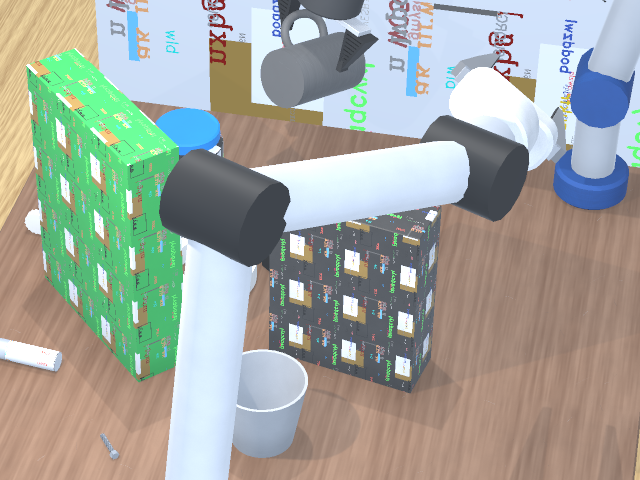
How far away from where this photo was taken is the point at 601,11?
94.82 inches

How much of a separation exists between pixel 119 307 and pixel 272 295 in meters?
0.157

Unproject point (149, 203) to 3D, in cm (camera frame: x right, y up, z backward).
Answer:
(-16.5, 3.5, -192.6)

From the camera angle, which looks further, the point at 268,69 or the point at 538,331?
the point at 268,69

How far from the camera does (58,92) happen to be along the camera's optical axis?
6.473ft

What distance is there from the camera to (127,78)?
2612mm

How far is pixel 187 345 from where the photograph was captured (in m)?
1.513

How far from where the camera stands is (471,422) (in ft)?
6.630

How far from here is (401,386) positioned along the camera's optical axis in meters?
2.050

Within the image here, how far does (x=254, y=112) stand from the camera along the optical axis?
2605 millimetres

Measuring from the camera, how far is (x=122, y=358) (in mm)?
2072

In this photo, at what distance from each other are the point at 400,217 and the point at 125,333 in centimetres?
31.5

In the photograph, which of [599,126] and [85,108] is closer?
[85,108]

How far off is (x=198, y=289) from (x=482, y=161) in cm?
26.2

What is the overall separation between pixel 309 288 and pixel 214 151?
0.234m

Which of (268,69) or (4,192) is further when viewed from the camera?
(4,192)

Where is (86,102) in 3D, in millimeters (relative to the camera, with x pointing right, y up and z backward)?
(-230, 135, -1960)
